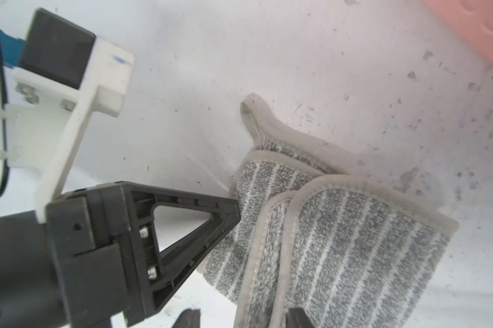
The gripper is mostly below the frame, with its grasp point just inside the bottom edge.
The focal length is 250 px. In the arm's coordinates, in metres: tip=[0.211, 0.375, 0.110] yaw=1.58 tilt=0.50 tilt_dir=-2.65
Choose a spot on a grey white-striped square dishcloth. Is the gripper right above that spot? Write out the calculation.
Grey white-striped square dishcloth: pixel (341, 248)
Spot straight below the gripper: (273, 258)
Offset right in the picture ≈ 0.042 m
Offset up in the picture ≈ 0.009 m
Picture right, in the arm's axes = (cos(yaw), sin(yaw)) = (cos(1.58), sin(1.58)) = (-0.009, 1.000)
Picture up, in the arm's axes = (-sin(yaw), cos(yaw)) = (-1.000, -0.009)
Move = offset right * picture right + offset up * picture up = 0.042 * (-0.009, 1.000) + 0.009 * (-1.000, -0.009) = (-0.009, 0.042) m
Target = tip + move = (0.211, 0.375) + (-0.009, 0.042) = (0.202, 0.417) m
Length of the move = sqrt((-0.009)^2 + 0.042^2) = 0.043 m
Lined up (within 0.02 m)? 0.043 >= 0.02, so no
